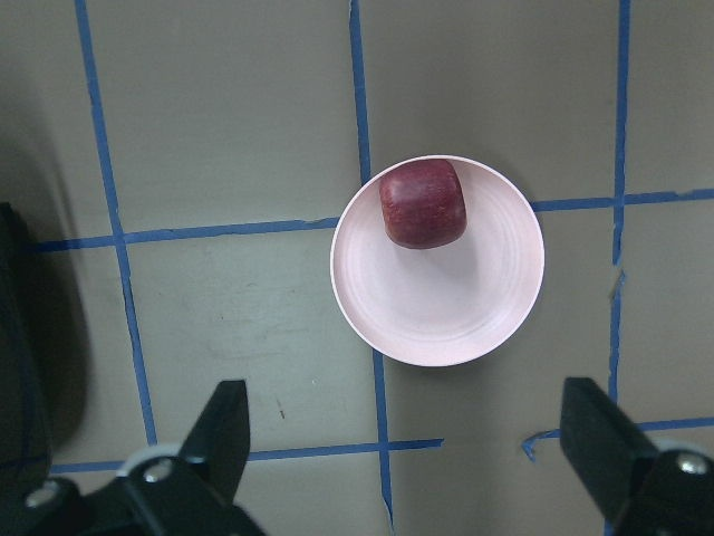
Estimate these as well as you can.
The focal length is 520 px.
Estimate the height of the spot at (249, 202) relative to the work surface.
0.000 meters

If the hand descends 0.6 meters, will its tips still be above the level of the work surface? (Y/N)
N

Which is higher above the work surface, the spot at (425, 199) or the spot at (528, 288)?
The spot at (425, 199)

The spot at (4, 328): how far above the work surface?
0.068 meters

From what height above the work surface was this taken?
0.493 meters

